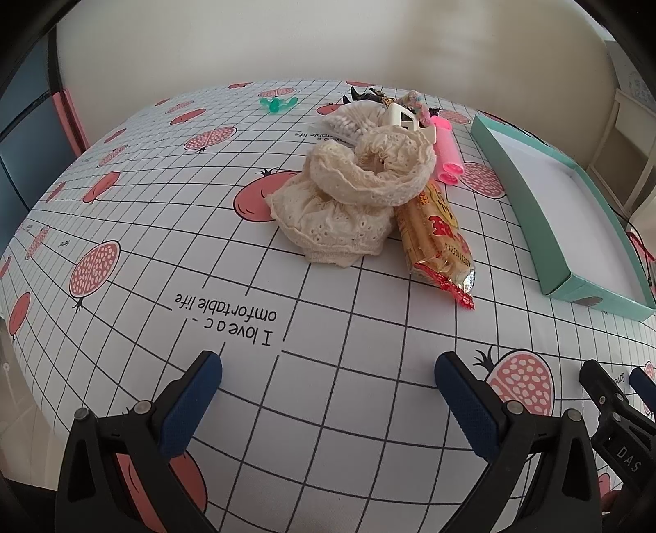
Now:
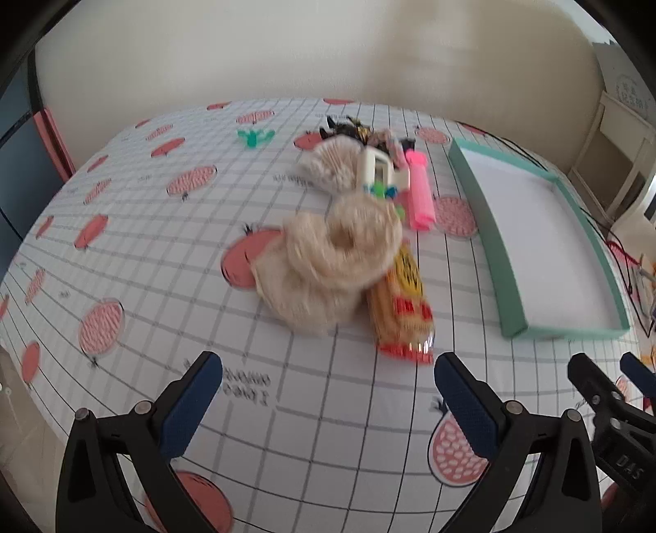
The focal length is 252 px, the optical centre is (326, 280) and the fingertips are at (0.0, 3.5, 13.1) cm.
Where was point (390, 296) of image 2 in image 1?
[427, 219]
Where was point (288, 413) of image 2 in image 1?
[296, 357]
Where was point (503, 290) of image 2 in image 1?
[539, 245]
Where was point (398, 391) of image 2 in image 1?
[436, 336]
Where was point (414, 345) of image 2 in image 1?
[454, 279]
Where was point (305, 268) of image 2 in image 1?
[330, 176]
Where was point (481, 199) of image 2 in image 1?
[509, 164]
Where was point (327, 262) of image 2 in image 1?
[356, 170]
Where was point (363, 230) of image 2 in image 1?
[395, 151]
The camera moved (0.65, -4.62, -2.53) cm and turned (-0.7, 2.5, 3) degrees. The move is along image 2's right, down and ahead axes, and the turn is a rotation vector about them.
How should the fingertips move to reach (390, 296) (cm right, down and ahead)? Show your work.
Match in image 1: (427, 219)
Lens distortion: small
With the camera's turn undone = (427, 219) rotated by (0.7, -2.5, -3) degrees = (411, 212)
Shift in y = 212 - 296 = -84 px
Pixels from centre = 212 - 280 = -68 px
Depth = (focal length × move down - pixels from centre × move ahead) / shift = (252 × (-4.62) - (-68) × (-2.53)) / (-84) = (-1164.24 - 172.04) / (-84) = -1336.28 / (-84) = 15.9 cm
Right of the camera = (x - centre x) × depth / focal length = (390 - 326) × 15.9 / 252 = 4.0 cm
Down from the camera = (y - centre y) × depth / focal length = (296 - 280) × 15.9 / 252 = 1.0 cm
Offset = (right, down, depth) - fingertips = (4.0, 1.0, 15.9) - (0.0, 3.5, 13.1) = (4.0, -2.5, 2.8) cm
Would the fingertips close on that exact spot? no
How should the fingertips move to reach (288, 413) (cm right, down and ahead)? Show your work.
Match in image 1: (296, 357)
Lens distortion: too large to triangulate
Depth by eye ≈ 14.0 cm
Right of the camera ≈ -2.4 cm
Down from the camera ≈ 8.2 cm
Offset = (right, down, depth) - fingertips = (-2.4, 8.2, 14.0) - (0.0, 3.5, 13.1) = (-2.4, 4.7, 0.9) cm
Would the fingertips close on that exact spot? no
